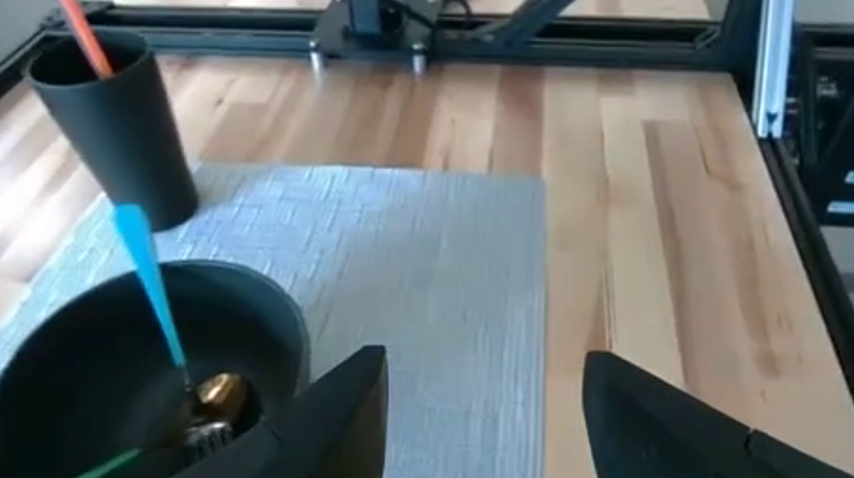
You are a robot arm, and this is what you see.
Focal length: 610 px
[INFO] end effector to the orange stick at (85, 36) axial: 33.5 cm
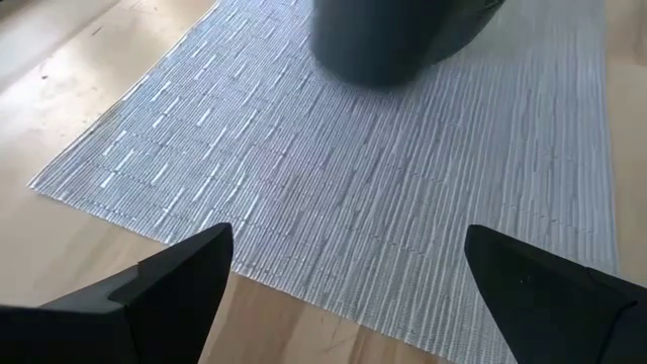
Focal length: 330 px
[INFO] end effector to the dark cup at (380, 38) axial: 14.3 cm
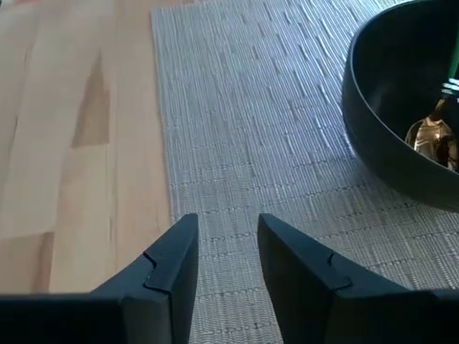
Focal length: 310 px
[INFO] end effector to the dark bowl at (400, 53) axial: 13.4 cm
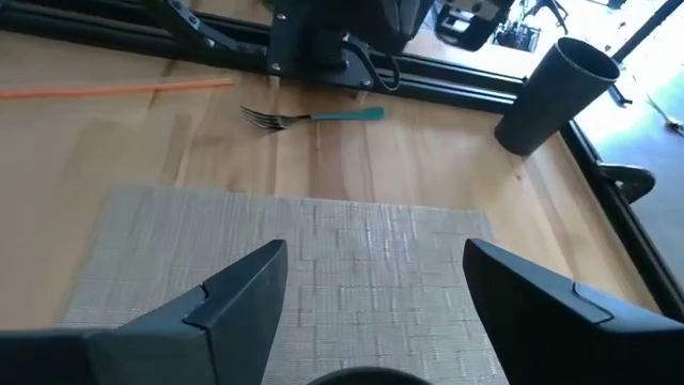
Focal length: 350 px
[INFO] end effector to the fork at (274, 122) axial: 28.6 cm
